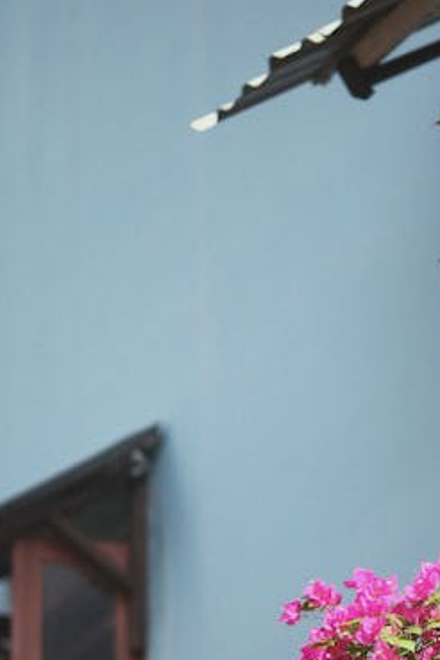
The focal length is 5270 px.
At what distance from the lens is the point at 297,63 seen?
16.1 metres

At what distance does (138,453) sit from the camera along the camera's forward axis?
20.2 meters

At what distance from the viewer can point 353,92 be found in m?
16.4

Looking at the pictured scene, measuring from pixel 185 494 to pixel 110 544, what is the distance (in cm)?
49

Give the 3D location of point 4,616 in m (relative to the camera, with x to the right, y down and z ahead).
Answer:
(-0.89, 1.18, 21.71)

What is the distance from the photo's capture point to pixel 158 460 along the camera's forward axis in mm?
20211

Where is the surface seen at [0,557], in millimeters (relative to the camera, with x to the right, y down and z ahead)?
(-841, 872, 20239)

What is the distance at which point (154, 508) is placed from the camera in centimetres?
2014

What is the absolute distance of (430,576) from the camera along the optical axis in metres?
13.9

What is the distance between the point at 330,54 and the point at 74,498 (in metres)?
4.13

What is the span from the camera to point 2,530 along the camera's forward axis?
65.0ft

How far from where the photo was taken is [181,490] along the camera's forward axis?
65.2 feet

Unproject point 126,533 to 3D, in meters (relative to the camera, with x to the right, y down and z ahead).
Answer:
(-0.36, 0.79, 20.32)

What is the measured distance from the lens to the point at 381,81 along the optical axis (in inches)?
660
